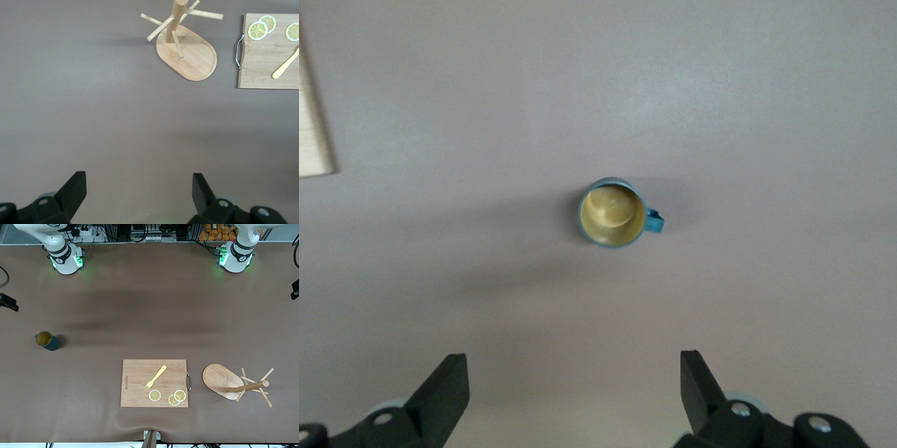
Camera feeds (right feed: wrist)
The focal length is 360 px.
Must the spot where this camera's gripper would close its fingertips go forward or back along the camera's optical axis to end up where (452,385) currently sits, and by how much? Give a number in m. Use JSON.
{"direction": "back", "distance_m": 0.030}

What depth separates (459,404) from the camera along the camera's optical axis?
0.141 meters

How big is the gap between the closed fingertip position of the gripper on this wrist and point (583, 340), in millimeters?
431

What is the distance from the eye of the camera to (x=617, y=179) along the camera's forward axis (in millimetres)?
510

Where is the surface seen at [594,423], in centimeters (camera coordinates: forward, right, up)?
(61.0, -1.1, -33.6)

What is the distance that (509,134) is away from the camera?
1.674ft

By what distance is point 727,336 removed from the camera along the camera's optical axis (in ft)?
1.863

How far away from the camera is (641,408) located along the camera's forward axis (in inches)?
23.66

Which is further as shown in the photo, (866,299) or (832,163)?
(866,299)

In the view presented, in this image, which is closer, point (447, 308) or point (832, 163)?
point (832, 163)

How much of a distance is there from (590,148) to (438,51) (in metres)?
0.243

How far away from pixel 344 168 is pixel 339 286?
190 mm

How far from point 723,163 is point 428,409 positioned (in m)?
0.480

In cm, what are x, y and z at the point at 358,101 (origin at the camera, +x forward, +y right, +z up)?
(50.5, -34.2, 17.6)

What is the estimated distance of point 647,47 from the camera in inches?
18.89

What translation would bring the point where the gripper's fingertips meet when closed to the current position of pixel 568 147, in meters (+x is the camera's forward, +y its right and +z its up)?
(0.348, -0.034, 0.171)

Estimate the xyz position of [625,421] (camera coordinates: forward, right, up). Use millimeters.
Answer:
(607, 43, -332)

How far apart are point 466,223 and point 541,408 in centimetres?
33.4

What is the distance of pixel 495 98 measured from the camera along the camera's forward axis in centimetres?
50.0

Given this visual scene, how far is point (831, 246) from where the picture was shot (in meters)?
0.531

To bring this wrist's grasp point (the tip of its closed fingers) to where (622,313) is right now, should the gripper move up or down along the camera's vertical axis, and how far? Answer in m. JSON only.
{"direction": "down", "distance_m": 0.077}

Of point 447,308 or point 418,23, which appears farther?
point 447,308

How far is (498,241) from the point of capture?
54.5 centimetres

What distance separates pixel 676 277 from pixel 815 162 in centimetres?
25.7

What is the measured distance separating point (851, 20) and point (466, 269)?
63.4 cm
